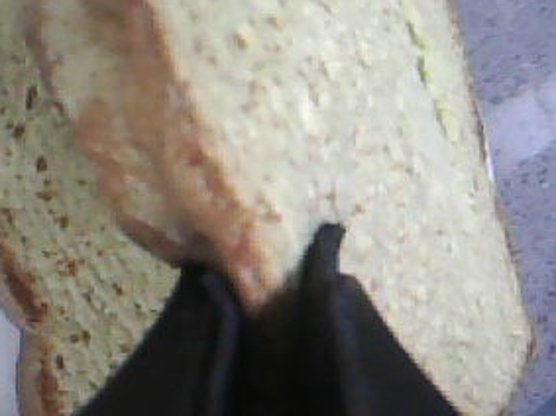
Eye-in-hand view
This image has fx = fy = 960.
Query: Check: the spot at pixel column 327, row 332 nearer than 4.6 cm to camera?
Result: No
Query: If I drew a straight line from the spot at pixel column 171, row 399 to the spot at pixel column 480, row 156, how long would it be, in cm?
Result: 10.7
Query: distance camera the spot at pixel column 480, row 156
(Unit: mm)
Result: 180
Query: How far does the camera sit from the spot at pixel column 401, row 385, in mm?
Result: 92
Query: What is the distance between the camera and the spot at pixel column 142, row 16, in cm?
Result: 10.3
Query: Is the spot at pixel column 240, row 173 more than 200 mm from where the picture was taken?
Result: No
